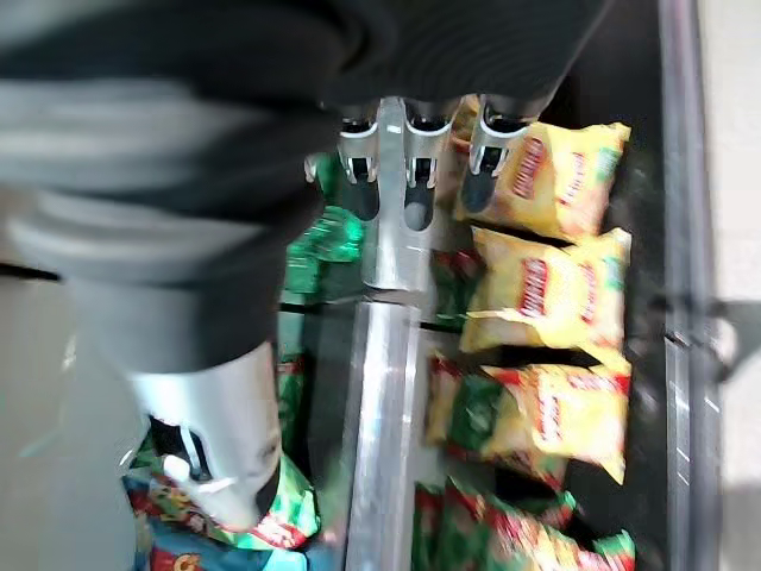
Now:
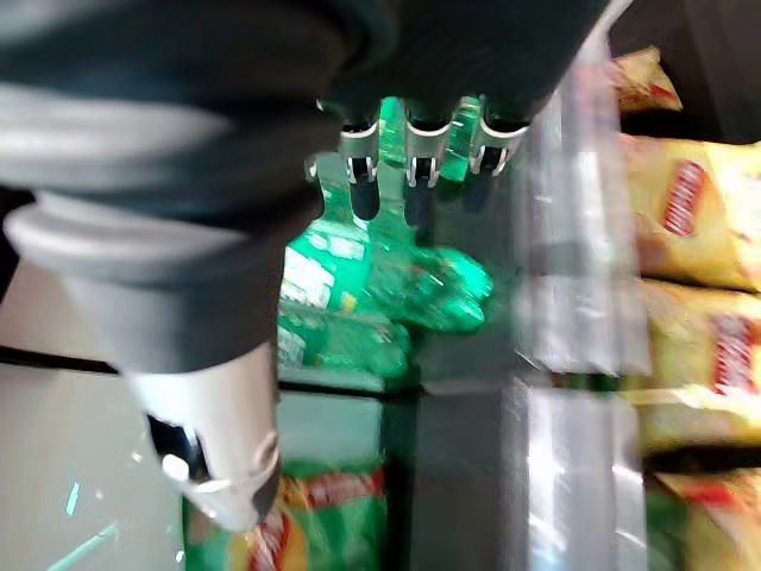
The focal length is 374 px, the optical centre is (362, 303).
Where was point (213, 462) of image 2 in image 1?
on the gripper
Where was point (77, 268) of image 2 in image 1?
on the gripper
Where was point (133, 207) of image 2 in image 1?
on the gripper
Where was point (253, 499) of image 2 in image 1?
on the gripper
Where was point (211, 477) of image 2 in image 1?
on the gripper
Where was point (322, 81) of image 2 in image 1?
on the gripper
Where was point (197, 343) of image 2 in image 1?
on the gripper
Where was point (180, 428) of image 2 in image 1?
on the gripper
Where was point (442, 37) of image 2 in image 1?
on the gripper
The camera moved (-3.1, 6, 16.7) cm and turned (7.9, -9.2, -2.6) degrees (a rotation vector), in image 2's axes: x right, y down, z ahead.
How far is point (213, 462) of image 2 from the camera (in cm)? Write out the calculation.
In image 1: it moves with the camera, so can't triangulate
Depth by eye ~ 7.4 cm
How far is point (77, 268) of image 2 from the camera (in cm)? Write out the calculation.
In image 1: it moves with the camera, so can't triangulate
Depth by eye ~ 5.1 cm
